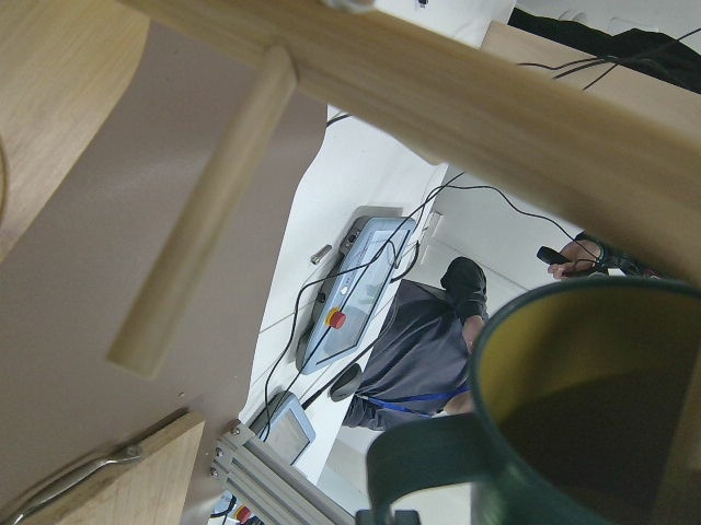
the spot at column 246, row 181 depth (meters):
0.119
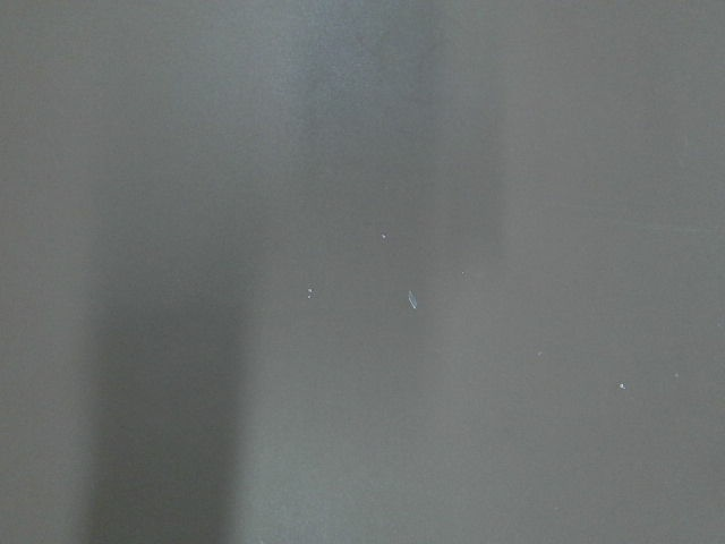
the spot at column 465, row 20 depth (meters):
0.391
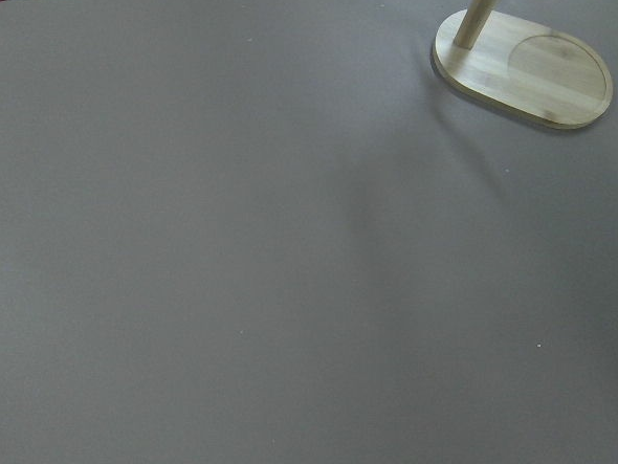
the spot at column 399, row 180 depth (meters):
0.513
